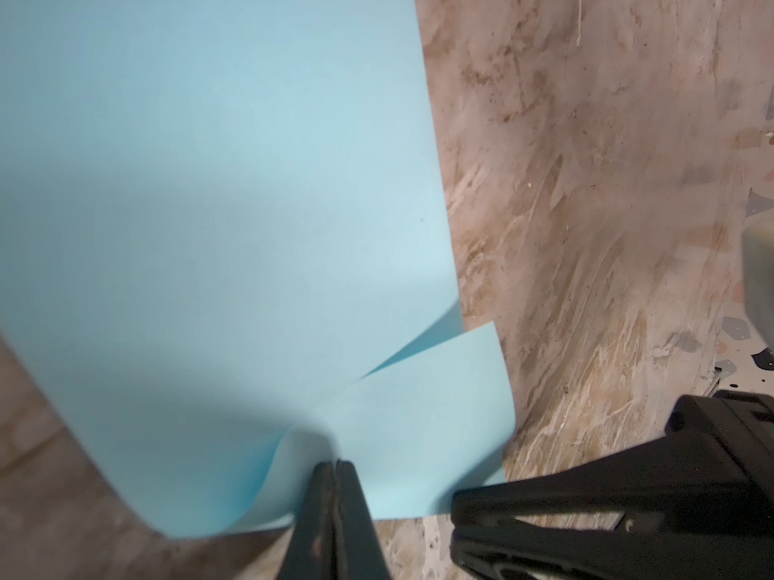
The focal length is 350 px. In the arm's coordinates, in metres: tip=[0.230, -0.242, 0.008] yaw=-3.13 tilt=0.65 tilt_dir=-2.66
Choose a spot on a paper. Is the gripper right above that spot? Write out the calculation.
Paper: pixel (152, 141)
Spot straight below the gripper: (325, 480)
Error right in the picture ~ -0.036 m
Error up in the picture ~ 0.079 m
Picture right, in the arm's axes = (cos(yaw), sin(yaw)) = (cos(-3.13), sin(-3.13)) = (-1.000, -0.012)
Picture up, in the arm's axes = (-sin(yaw), cos(yaw)) = (0.012, -1.000)
Move = error right * picture right + error up * picture up = -0.036 * (-1.000, -0.012) + 0.079 * (0.012, -1.000) = (0.037, -0.079) m
Target = tip + move = (0.230, -0.242) + (0.037, -0.079) = (0.267, -0.321) m
Distance to move = sqrt(0.037**2 + (-0.079)**2) = 0.087 m
Lined up (within 0.02 m)? 0.087 >= 0.02, so no
